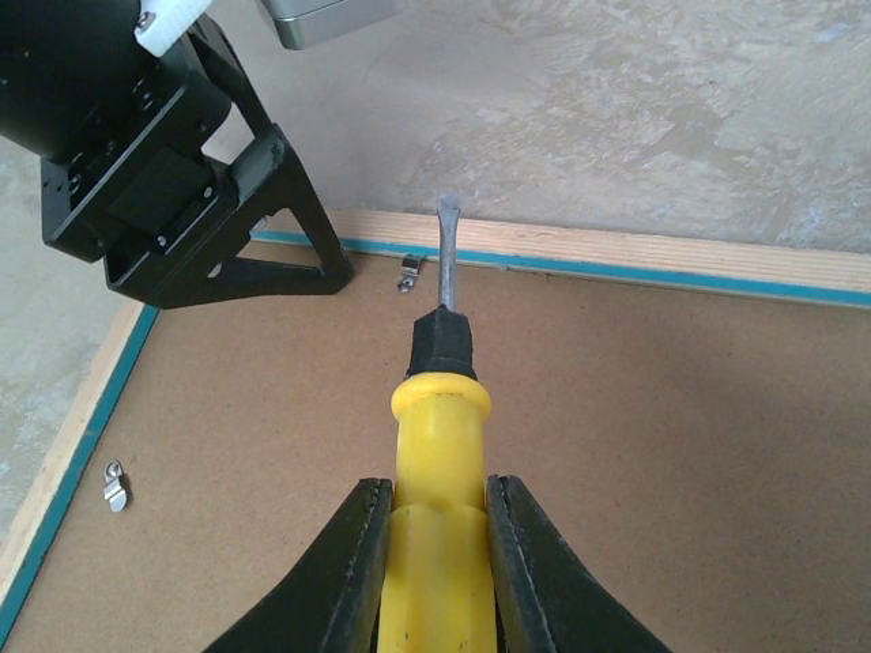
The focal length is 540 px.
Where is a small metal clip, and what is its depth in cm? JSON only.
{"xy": [113, 493], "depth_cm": 21.3}
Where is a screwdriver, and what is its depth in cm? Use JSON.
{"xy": [437, 592], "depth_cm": 7.7}
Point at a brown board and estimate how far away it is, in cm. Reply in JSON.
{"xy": [685, 429], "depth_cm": 17.9}
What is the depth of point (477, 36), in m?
0.28
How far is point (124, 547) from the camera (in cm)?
20.4
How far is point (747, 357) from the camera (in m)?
0.18
